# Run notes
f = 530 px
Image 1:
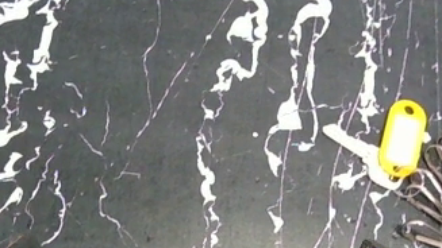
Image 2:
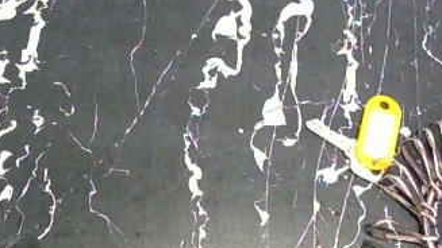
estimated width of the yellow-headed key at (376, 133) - 0.023 m.
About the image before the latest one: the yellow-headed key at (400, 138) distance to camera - 0.298 m.
